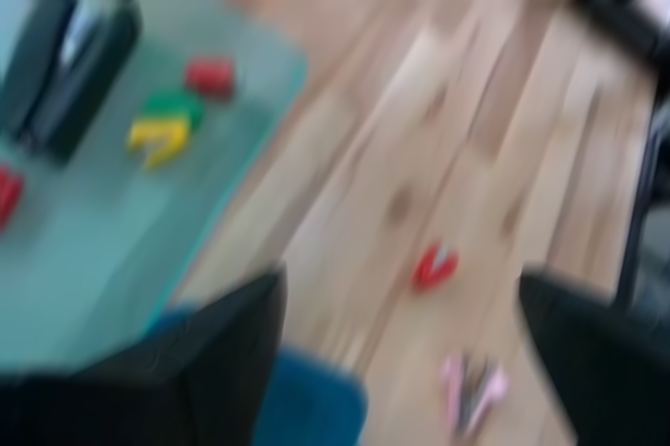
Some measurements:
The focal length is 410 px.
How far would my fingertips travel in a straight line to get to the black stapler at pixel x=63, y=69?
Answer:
Estimated at 0.283 meters.
